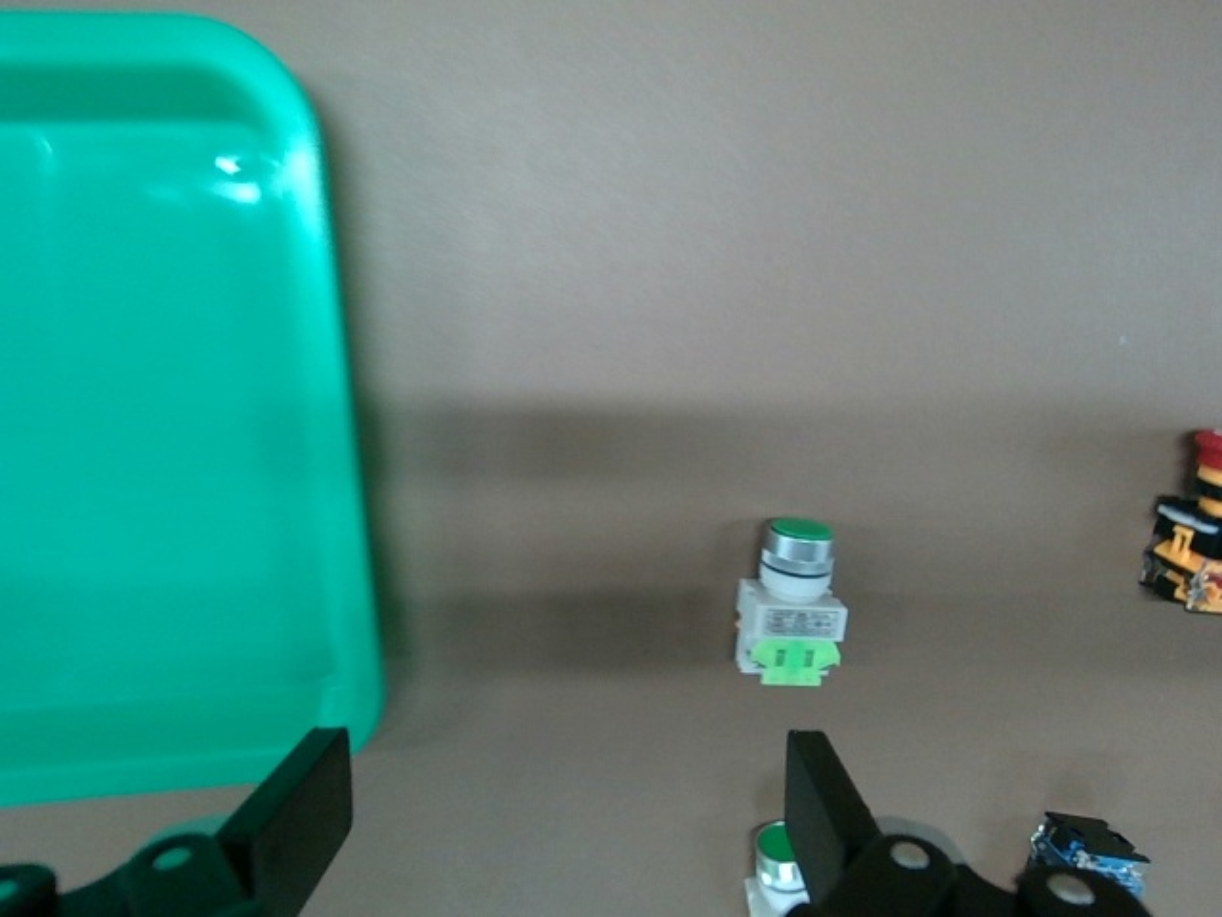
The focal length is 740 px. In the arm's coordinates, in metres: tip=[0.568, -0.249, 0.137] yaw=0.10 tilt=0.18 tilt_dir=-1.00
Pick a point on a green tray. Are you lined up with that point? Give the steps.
Green tray: pixel (188, 619)
Where the gripper would land: (562, 534)
Offset right in the image ≈ -0.151 m
Offset up in the image ≈ -0.027 m
Image right, in the arm's axes = (cos(yaw), sin(yaw)) = (cos(0.10), sin(0.10)) = (0.995, 0.100)
Image up, in the arm's axes = (-sin(yaw), cos(yaw)) = (-0.100, 0.995)
Move = offset right × image right + offset up × image up = -0.151 × (0.995, 0.100) + (-0.027) × (-0.100, 0.995) = (-0.148, -0.042) m
Goal = tip + move = (0.568, -0.249) + (-0.148, -0.042) = (0.420, -0.291) m
Length of the move = √((-0.148)² + (-0.042)²) = 0.154 m
Lined up (within 0.02 m)? 0.154 ≥ 0.02, so no
